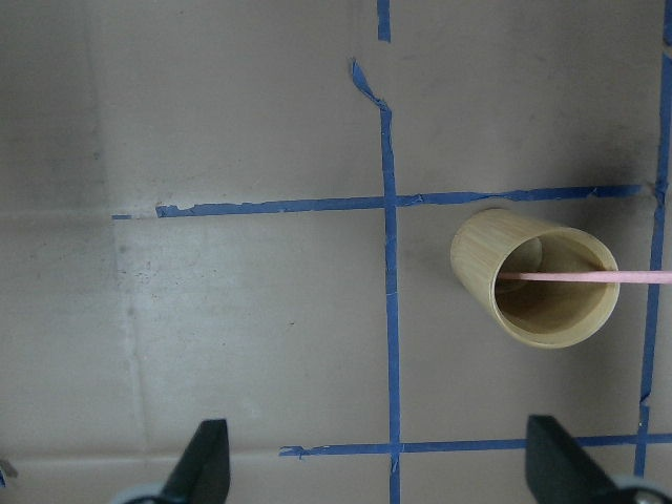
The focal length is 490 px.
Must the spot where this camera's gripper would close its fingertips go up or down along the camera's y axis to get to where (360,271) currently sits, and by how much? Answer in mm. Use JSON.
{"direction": "up", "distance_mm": 39}

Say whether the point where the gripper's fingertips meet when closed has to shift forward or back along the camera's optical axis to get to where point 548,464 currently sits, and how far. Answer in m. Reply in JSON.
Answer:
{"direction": "back", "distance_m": 0.030}

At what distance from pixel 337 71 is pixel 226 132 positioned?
109 mm

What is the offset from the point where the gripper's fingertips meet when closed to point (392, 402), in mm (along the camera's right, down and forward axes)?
(37, 87, 304)

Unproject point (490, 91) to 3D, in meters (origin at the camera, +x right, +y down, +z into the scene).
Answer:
(0.126, -0.133, 0.412)

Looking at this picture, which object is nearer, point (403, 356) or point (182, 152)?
point (182, 152)

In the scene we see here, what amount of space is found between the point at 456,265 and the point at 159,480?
36.0 centimetres

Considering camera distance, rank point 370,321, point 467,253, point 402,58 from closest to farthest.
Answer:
1. point 467,253
2. point 402,58
3. point 370,321

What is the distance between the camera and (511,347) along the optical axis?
1.484 ft

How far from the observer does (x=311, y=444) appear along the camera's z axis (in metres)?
0.472

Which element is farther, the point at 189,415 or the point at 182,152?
the point at 189,415

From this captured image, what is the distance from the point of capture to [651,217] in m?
0.430

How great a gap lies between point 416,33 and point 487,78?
7.1 cm

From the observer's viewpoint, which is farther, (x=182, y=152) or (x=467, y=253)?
(x=182, y=152)

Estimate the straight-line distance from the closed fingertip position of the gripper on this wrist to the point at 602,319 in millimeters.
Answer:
220

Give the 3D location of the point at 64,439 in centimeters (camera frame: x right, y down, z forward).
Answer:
(-27.3, 18.8, 47.5)

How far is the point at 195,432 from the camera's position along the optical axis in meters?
0.477

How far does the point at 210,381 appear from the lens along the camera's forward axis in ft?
1.517

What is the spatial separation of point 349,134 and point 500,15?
0.519ft

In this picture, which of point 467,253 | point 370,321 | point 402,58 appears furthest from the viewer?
point 370,321

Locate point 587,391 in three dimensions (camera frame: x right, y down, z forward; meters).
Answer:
(0.233, 0.135, 0.459)

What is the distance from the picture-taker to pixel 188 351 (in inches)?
18.00

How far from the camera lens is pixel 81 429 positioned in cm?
47.3

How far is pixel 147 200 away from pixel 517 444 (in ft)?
1.366

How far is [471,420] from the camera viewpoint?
466 millimetres

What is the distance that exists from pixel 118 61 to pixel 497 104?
0.325 metres

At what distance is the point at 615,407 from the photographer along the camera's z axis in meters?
0.462
